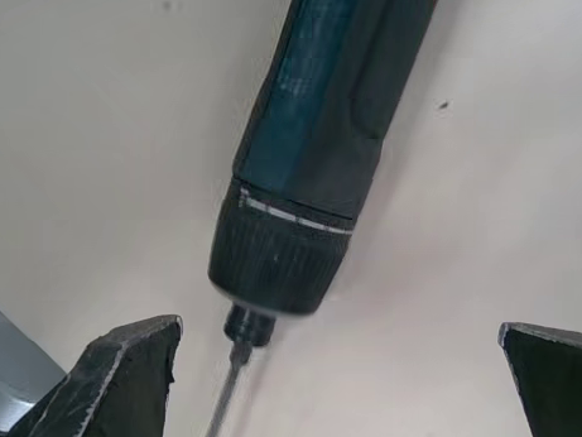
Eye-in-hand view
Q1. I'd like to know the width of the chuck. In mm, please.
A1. 14 millimetres

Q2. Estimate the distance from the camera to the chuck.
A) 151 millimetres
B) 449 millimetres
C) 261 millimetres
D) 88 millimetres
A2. A)

